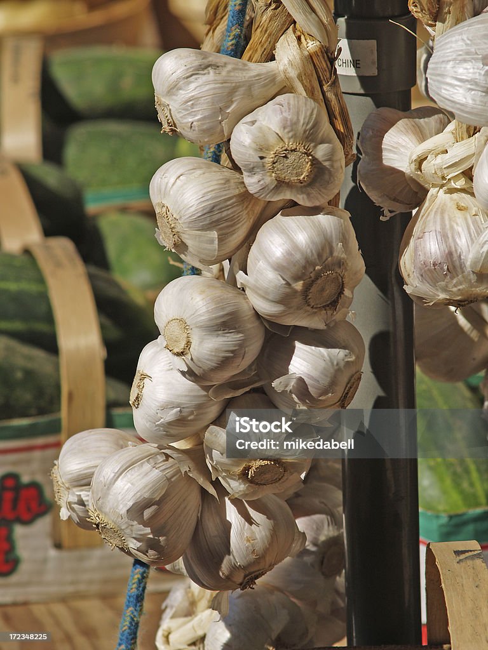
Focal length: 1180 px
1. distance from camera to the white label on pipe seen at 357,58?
650 mm
